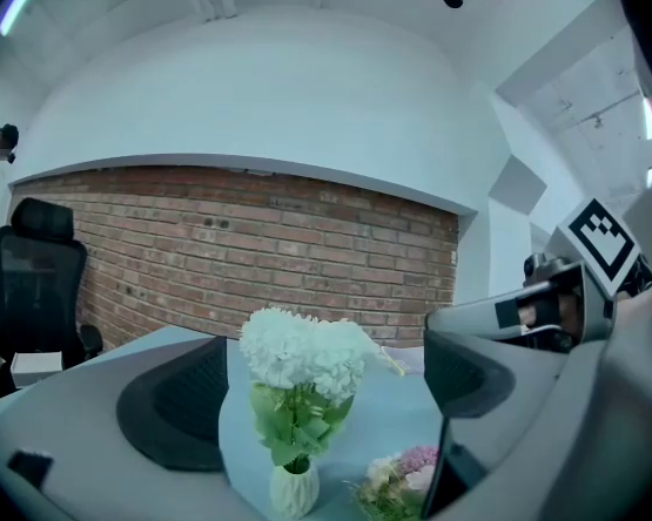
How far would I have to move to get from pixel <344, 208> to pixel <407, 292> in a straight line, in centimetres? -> 45.3 centimetres
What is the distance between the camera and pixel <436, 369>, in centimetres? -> 9.1 centimetres
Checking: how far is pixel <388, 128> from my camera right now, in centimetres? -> 59.7 centimetres
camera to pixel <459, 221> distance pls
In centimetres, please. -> 76.3 centimetres
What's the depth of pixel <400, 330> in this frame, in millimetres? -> 717 millimetres
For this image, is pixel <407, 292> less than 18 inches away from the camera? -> nope
